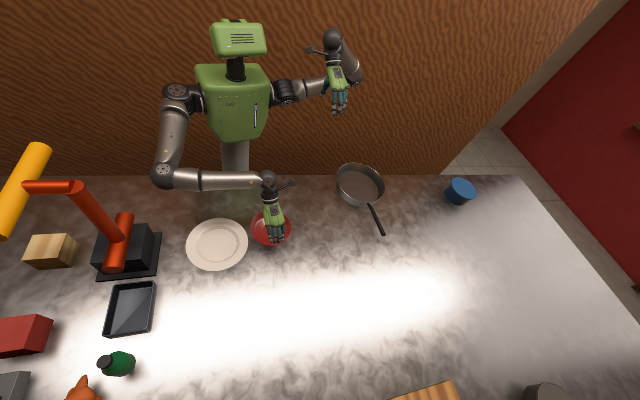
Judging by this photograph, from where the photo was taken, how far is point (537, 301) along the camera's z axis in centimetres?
128.1

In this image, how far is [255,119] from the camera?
1.166 metres

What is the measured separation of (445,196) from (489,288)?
0.560 meters

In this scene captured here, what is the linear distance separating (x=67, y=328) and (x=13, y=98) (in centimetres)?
131.3

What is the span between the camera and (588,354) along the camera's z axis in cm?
117.7

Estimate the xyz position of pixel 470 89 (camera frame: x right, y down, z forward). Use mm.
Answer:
(1106, -812, 1867)

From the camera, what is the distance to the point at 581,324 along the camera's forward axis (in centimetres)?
126.4

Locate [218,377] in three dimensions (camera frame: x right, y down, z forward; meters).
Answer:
(-0.325, 0.568, 0.813)

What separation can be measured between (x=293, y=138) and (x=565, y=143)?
380.0cm

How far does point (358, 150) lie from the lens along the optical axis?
216.9cm

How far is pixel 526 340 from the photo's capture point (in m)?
1.143

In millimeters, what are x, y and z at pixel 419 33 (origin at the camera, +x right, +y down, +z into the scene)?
(569, -952, 1452)

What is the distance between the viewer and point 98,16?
110.7 cm

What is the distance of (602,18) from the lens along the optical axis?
115.56 inches

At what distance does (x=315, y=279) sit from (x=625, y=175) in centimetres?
397.7

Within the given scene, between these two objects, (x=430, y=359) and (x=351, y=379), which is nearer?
(x=351, y=379)

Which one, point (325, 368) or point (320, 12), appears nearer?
point (325, 368)

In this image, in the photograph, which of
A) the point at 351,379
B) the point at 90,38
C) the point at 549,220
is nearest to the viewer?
the point at 351,379

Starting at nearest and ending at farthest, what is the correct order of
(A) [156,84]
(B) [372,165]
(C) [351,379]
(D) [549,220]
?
(C) [351,379], (A) [156,84], (D) [549,220], (B) [372,165]

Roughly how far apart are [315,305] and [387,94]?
4.759ft

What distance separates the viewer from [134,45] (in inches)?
48.09

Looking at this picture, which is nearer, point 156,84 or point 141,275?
point 141,275

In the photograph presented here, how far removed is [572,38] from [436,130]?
2637mm
